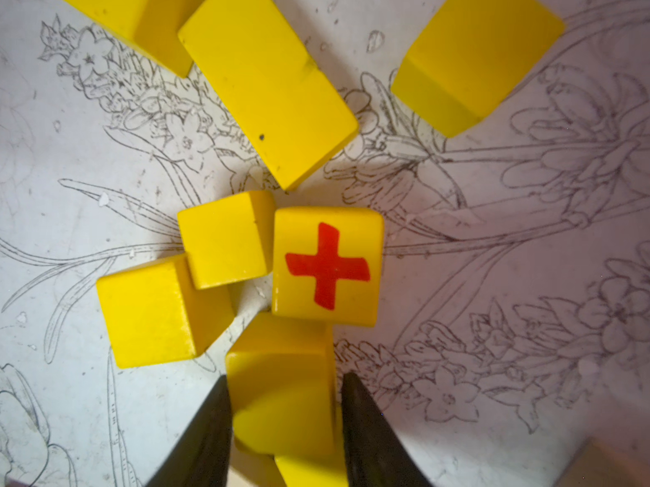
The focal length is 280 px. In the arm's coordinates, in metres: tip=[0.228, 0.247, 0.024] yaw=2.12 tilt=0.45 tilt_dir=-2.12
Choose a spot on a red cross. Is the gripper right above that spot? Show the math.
Red cross: pixel (327, 264)
Going straight down, the gripper lands at: (287, 391)
Gap right in the picture ≈ 0.014 m
Gap up in the picture ≈ 0.043 m
Picture right, in the arm's axes = (cos(yaw), sin(yaw)) = (cos(2.12), sin(2.12)) = (-0.522, 0.853)
Picture up, in the arm's axes = (-sin(yaw), cos(yaw)) = (-0.853, -0.522)
Move = gap right × picture right + gap up × picture up = 0.014 × (-0.522, 0.853) + 0.043 × (-0.853, -0.522) = (-0.044, -0.011) m
New position = tip + move = (0.228, 0.247) + (-0.044, -0.011) = (0.184, 0.236) m
Distance to move = √((-0.044)² + (-0.011)²) = 0.045 m
Lined up (within 0.02 m)? 0.045 ≥ 0.02, so no
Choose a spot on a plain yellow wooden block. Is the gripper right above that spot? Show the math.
Plain yellow wooden block: pixel (278, 357)
Going straight down, the gripper lands at: (287, 391)
Gap right in the picture ≈ 0.000 m
Gap up in the picture ≈ 0.017 m
Picture right, in the arm's axes = (cos(yaw), sin(yaw)) = (cos(2.12), sin(2.12)) = (-0.522, 0.853)
Picture up, in the arm's axes = (-sin(yaw), cos(yaw)) = (-0.853, -0.522)
Move = gap right × picture right + gap up × picture up = 0.000 × (-0.522, 0.853) + 0.017 × (-0.853, -0.522) = (-0.015, -0.009) m
New position = tip + move = (0.228, 0.247) + (-0.015, -0.009) = (0.213, 0.238) m
Distance to move = √((-0.015)² + (-0.009)²) = 0.017 m
Lined up (within 0.02 m)? 0.017 < 0.02, so yes
